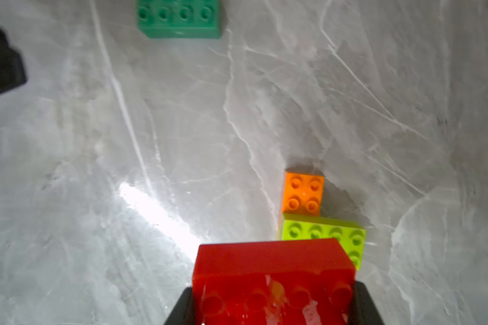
Query: Is the orange brick seen at (x=304, y=186) to the gripper's left or to its right?
(1) right
(2) left
Result: 1
Query: To center the gripper on the dark green lego brick seen at (x=177, y=9), go left or right?
(1) left
(2) right
Result: 1
Query: Estimate how far the lime green brick seen at (x=302, y=227) sits to the left or right of the gripper tips.
(1) 1.5 inches left
(2) 1.5 inches right
Result: 2
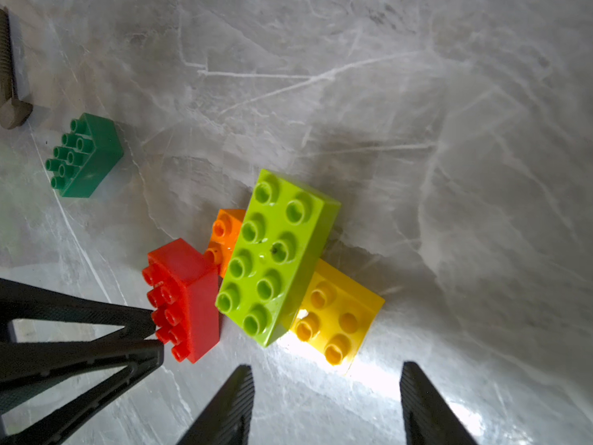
Query: Is the lime green brick seen at (x=290, y=215) to the gripper's left or to its right?
(1) right
(2) left
Result: 2
